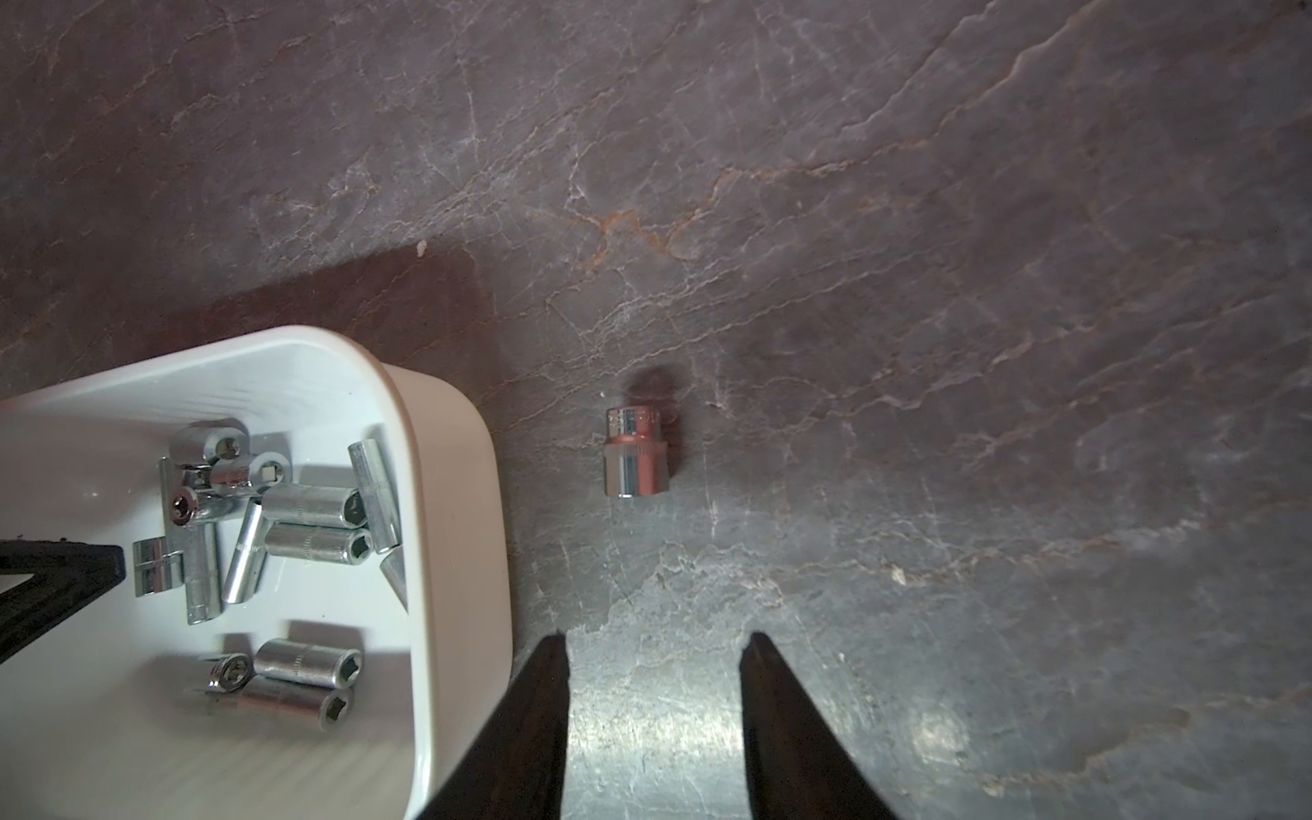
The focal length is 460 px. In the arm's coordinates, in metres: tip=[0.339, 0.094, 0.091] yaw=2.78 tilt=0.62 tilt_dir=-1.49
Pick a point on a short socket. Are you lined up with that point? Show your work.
Short socket: pixel (311, 664)
Spot straight below the gripper: (712, 570)
Offset right in the image ≈ -0.178 m
Offset up in the image ≈ -0.049 m
Image right, in the arm's axes = (cos(yaw), sin(yaw)) = (cos(2.78), sin(2.78)) = (-0.935, 0.354)
Image up, in the arm's axes = (-sin(yaw), cos(yaw)) = (-0.354, -0.935)
Move = offset right × image right + offset up × image up = -0.178 × (-0.935, 0.354) + (-0.049) × (-0.354, -0.935) = (0.184, -0.017) m
Goal = tip + move = (0.339, 0.094) + (0.184, -0.017) = (0.523, 0.077) m
Length of the move = √(0.184² + (-0.017)²) = 0.185 m
Lined up (within 0.02 m)? 0.185 ≥ 0.02, so no
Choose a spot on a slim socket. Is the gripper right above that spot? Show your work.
Slim socket: pixel (294, 502)
Spot straight below the gripper: (712, 570)
Offset right in the image ≈ -0.189 m
Offset up in the image ≈ 0.017 m
Image right, in the arm's axes = (cos(yaw), sin(yaw)) = (cos(2.78), sin(2.78)) = (-0.935, 0.354)
Image up, in the arm's axes = (-sin(yaw), cos(yaw)) = (-0.354, -0.935)
Move = offset right × image right + offset up × image up = -0.189 × (-0.935, 0.354) + 0.017 × (-0.354, -0.935) = (0.171, -0.083) m
Goal = tip + move = (0.339, 0.094) + (0.171, -0.083) = (0.510, 0.011) m
Length of the move = √(0.171² + (-0.083)²) = 0.190 m
Lined up (within 0.02 m)? 0.190 ≥ 0.02, so no
